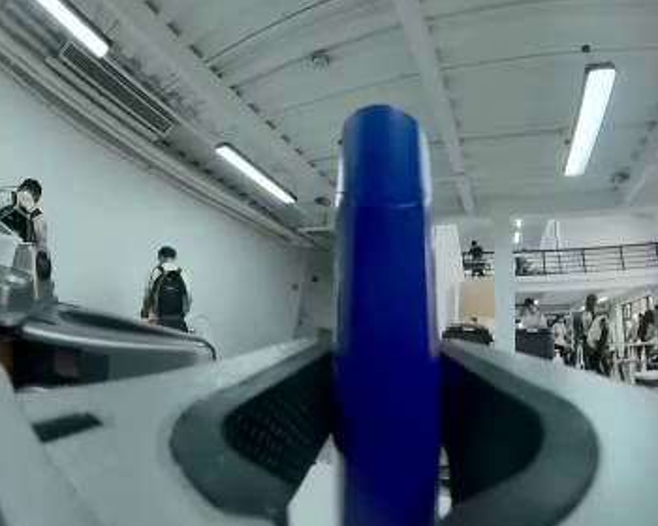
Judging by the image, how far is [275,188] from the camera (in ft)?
10.028

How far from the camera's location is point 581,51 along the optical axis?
979mm

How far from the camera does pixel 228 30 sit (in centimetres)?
154.0

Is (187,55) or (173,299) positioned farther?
(173,299)

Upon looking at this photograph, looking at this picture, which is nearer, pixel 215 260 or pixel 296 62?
pixel 296 62

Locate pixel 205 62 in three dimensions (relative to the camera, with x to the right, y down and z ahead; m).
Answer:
(-1.035, -1.490, 1.855)

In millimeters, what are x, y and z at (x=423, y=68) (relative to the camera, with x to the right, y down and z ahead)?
(533, -1157, 1372)

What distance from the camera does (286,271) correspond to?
17.214 feet

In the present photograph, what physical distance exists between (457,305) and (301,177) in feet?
11.434

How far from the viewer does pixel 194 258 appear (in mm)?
3736

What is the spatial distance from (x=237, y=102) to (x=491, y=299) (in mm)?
4292

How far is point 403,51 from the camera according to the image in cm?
144.1

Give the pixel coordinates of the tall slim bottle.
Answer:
[382, 232]

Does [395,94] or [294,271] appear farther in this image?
[294,271]

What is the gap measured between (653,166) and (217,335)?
5.416 metres

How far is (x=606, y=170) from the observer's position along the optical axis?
191.2 cm

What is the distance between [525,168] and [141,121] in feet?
12.496

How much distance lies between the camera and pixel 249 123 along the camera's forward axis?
92.66 inches
